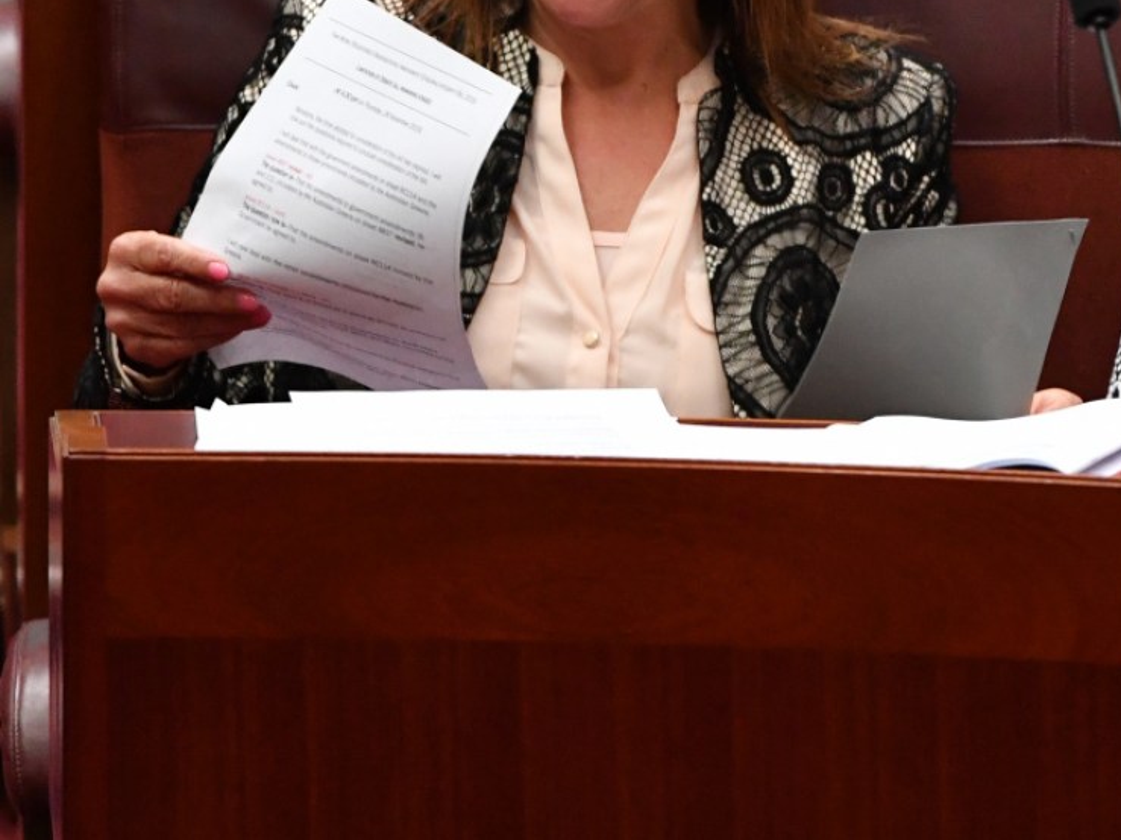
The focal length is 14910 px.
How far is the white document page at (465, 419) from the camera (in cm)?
753.7
